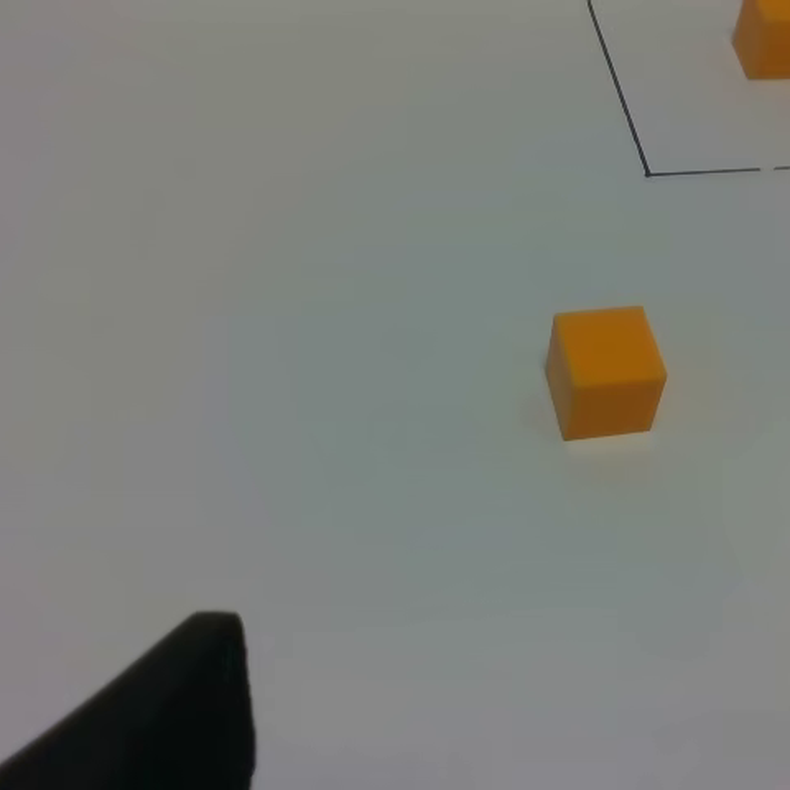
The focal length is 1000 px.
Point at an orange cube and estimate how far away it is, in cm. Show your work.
Pixel: (604, 369)
Opposite edges: (598, 310), (613, 433)
Span in pixels = √((613 − 598)² + (433 − 310)²) = 124 px
Actual span ≈ 5.1 cm
Depth = focal length × actual span / span in pixels = 1000 × 5.1 / 124 = 41.1 cm
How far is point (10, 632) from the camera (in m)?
0.352
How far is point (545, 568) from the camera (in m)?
0.379
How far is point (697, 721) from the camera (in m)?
0.346
